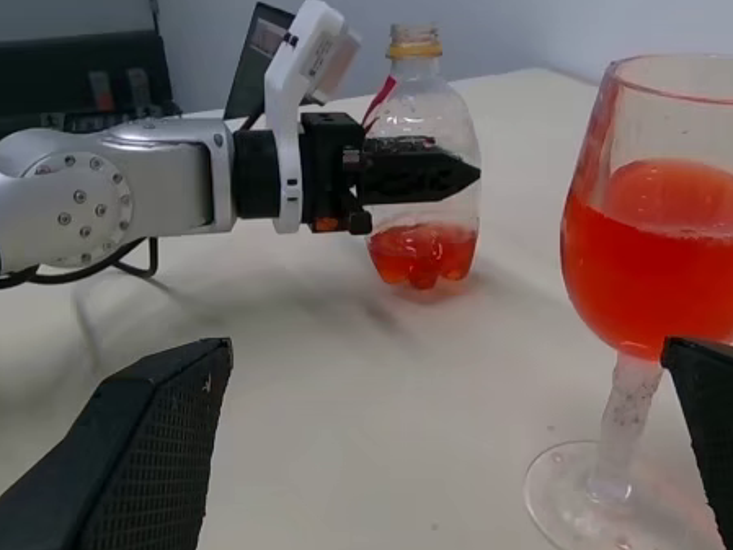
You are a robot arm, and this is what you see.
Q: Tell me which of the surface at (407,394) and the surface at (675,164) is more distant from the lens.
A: The surface at (407,394)
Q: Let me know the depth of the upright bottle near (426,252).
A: 0.380 meters
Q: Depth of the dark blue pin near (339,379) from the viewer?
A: Dark blue pin not visible
